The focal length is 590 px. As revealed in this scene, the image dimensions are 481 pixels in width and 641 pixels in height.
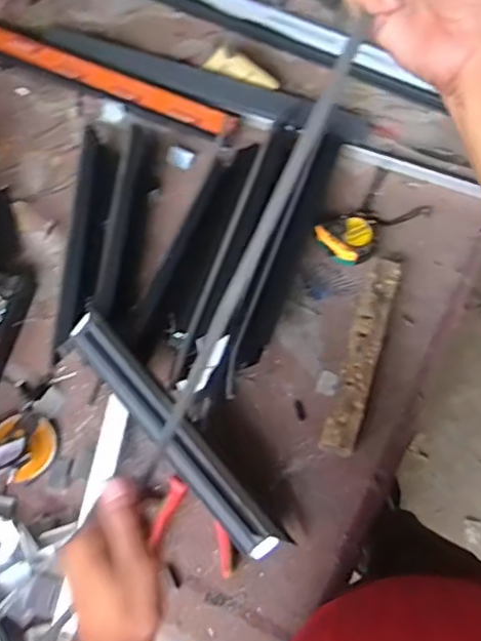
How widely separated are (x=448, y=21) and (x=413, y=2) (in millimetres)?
29

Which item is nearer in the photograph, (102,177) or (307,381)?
(307,381)

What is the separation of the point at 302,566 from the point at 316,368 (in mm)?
231

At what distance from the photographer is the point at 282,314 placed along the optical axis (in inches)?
30.67

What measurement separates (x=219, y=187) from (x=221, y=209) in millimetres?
33

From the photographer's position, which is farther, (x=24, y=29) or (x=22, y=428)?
(x=24, y=29)

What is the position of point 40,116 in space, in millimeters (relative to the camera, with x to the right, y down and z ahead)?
(-307, -315, 924)

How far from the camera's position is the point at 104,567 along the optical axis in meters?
0.420

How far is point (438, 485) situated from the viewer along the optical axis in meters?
1.307

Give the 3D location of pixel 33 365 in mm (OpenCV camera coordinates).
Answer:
(-260, 56, 763)

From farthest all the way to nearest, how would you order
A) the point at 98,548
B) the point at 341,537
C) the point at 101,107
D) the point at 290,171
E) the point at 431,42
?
1. the point at 101,107
2. the point at 290,171
3. the point at 341,537
4. the point at 98,548
5. the point at 431,42

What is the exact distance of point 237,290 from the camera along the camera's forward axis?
0.772 meters

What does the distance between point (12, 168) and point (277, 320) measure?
0.463 meters

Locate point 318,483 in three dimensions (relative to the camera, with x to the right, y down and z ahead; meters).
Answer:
(0.092, 0.191, 0.697)

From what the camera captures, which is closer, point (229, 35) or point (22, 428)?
point (22, 428)

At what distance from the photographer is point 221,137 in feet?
2.795

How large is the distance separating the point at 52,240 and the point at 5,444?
0.925 feet

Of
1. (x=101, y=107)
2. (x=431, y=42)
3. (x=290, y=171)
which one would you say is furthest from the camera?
(x=101, y=107)

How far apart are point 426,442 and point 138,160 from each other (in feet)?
2.973

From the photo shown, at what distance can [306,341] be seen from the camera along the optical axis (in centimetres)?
76.4

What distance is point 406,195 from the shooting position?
2.748ft

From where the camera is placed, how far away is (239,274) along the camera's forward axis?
77.7 cm

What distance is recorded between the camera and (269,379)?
0.742 metres
